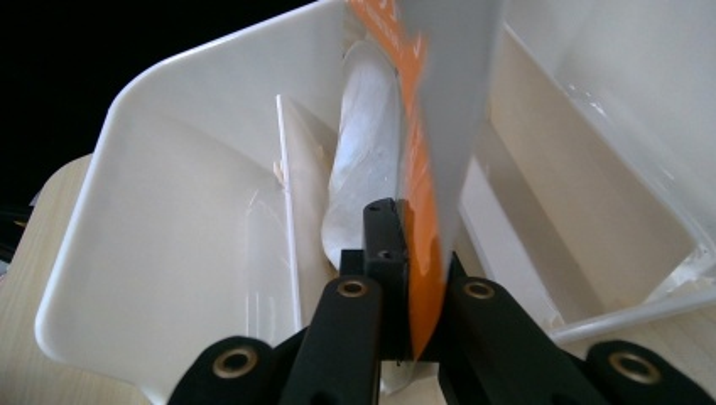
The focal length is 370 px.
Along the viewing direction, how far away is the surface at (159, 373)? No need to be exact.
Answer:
~12 cm.
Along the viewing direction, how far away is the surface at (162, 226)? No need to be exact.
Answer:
~15 cm.
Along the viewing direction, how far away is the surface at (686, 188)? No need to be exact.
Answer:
~16 cm.
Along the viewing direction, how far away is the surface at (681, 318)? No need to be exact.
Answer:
~14 cm.
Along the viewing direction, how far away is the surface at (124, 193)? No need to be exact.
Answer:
~14 cm.
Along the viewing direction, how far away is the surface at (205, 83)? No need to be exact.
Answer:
~17 cm.
